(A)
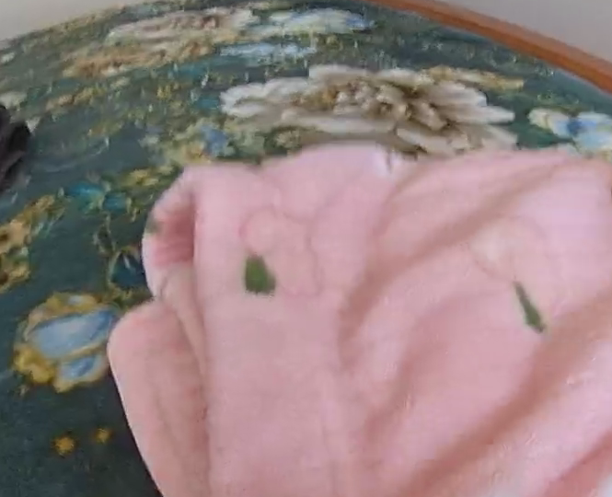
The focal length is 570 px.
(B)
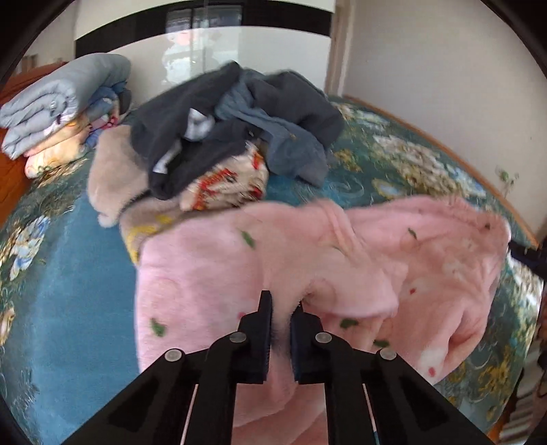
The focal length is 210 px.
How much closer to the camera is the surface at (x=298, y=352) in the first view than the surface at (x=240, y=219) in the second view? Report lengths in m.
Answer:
0.039 m
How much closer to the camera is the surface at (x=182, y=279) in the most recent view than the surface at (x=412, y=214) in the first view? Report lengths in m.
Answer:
0.062 m
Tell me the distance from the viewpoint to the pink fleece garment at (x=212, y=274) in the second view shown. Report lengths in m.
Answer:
0.169 m
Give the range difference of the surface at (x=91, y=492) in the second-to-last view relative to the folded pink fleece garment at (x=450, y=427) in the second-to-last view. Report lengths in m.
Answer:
0.061 m
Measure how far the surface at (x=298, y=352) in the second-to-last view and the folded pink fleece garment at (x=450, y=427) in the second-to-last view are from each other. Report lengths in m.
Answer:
0.054 m
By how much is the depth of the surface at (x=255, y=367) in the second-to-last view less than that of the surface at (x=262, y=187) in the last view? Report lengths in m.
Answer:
0.117 m
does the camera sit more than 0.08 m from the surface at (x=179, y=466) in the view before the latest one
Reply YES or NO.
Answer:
YES
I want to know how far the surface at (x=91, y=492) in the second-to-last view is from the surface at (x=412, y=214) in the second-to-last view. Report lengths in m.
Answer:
0.170 m
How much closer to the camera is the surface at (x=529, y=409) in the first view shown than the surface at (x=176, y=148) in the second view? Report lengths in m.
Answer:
0.110 m
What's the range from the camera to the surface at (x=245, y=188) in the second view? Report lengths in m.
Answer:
0.272 m
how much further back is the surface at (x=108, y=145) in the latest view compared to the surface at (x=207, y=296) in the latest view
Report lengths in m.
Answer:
0.167 m
